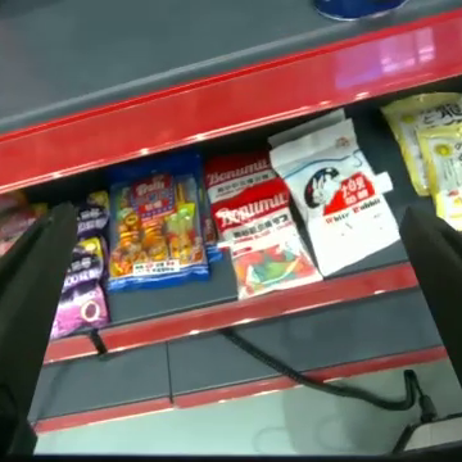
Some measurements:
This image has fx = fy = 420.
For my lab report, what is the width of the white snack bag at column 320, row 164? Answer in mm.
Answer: about 145 mm
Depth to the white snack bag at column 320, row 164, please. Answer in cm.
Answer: about 65.3 cm
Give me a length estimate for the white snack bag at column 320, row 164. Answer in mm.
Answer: about 208 mm
